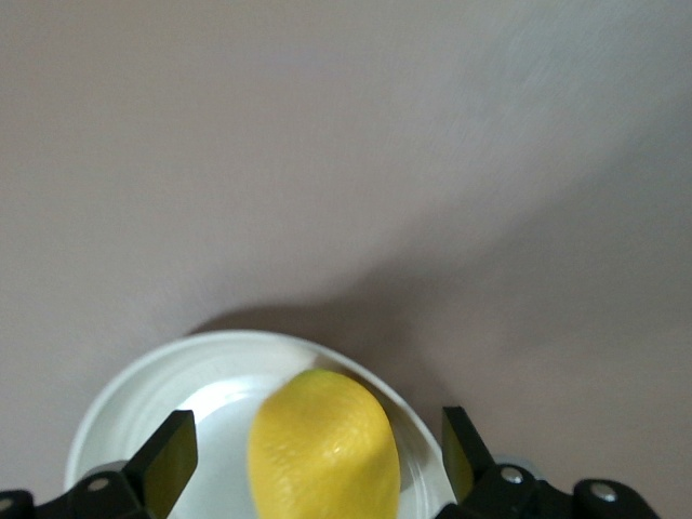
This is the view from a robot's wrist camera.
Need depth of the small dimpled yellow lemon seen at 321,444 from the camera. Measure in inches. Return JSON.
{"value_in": 5.7}
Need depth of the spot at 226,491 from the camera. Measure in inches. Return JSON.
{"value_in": 8.2}
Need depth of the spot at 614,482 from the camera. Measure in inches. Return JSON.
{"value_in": 3.9}
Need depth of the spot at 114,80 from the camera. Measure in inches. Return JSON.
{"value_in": 7.8}
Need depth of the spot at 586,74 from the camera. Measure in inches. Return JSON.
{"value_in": 6.6}
